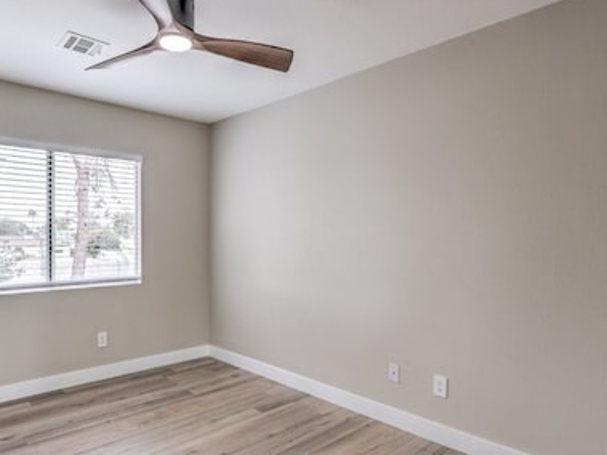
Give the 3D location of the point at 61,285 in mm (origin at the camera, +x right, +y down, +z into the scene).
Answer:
(-1978, 476, 3330)

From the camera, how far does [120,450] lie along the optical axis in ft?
7.91

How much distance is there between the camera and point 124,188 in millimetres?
3777

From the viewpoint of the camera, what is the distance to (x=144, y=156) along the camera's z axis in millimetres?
3865

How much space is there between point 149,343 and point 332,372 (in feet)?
5.61

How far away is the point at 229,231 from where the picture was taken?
420 cm

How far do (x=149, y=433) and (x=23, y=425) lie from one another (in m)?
0.86

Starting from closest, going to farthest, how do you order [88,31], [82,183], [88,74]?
[88,31]
[88,74]
[82,183]

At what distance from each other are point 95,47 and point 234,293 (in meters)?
2.44

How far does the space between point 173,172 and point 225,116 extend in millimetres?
729

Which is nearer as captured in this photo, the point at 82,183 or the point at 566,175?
the point at 566,175

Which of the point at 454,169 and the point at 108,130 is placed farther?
the point at 108,130

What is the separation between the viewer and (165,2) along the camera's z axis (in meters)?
1.72

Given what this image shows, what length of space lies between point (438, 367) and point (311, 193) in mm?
1526

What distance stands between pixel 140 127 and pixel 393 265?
251 cm

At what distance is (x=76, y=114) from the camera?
3.39 metres

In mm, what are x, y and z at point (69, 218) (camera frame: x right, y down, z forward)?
(-1949, -75, 3407)

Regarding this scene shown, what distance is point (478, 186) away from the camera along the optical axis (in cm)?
266

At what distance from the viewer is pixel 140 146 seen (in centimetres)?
382

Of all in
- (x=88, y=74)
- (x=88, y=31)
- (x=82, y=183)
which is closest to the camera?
(x=88, y=31)

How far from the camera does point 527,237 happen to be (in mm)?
2485

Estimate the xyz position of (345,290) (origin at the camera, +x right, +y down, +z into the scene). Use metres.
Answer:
(0.28, 0.46, 3.26)

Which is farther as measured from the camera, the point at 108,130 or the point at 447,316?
the point at 108,130
